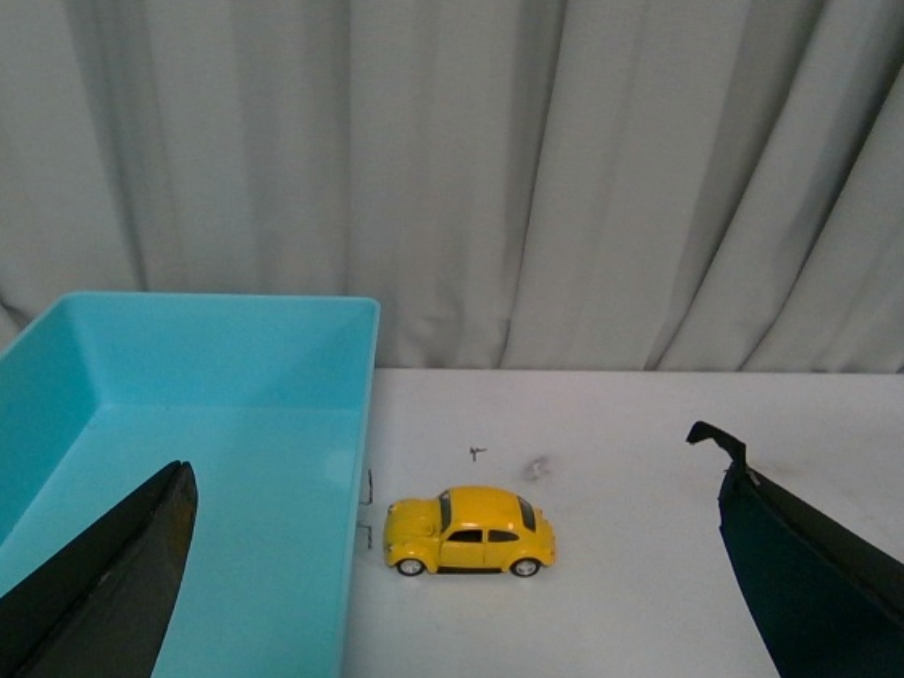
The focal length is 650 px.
**Question:** Robot self-check: advance 0.37 m in gripper direction; still short of the car seen at [478, 527]?
[a] Yes
[b] No
**Answer:** [b]

**Question:** To line the hand up with the car seen at [478, 527], how far left or right, and how far up or down?
[a] 0.045 m to the right, 0.216 m up
[b] 0.045 m to the left, 0.216 m up
[c] 0.045 m to the right, 0.216 m down
[d] 0.045 m to the left, 0.216 m down
**Answer:** [c]

